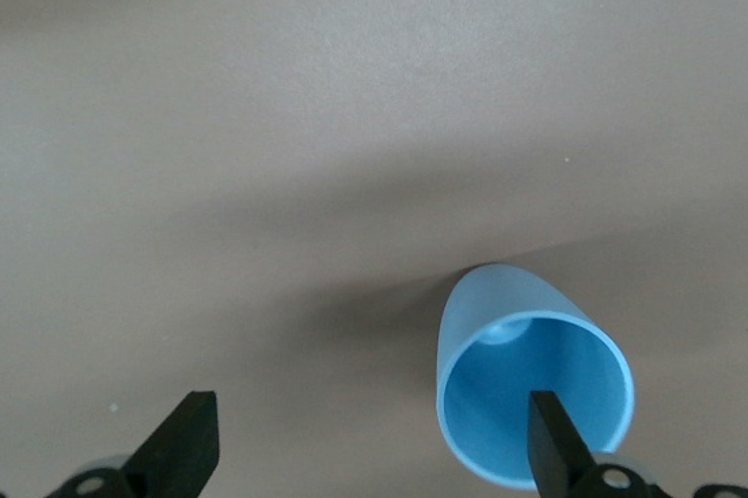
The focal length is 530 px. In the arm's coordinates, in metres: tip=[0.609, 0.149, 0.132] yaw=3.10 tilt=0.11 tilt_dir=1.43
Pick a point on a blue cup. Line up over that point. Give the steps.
Blue cup: pixel (516, 339)
Spot straight below the gripper: (392, 262)
Error right in the picture ≈ 0.073 m
Error up in the picture ≈ -0.050 m
Picture right, in the arm's axes = (cos(yaw), sin(yaw)) = (cos(3.10), sin(3.10)) = (-0.999, 0.042)
Picture up, in the arm's axes = (-sin(yaw), cos(yaw)) = (-0.042, -0.999)
Move = error right × picture right + error up × picture up = 0.073 × (-0.999, 0.042) + (-0.050) × (-0.042, -0.999) = (-0.071, 0.053) m
Goal = tip + move = (0.609, 0.149) + (-0.071, 0.053) = (0.538, 0.202) m
Length of the move = √((-0.071)² + 0.053²) = 0.089 m
Lined up to begin with (within 0.02 m)? 0.089 ≥ 0.02, so no
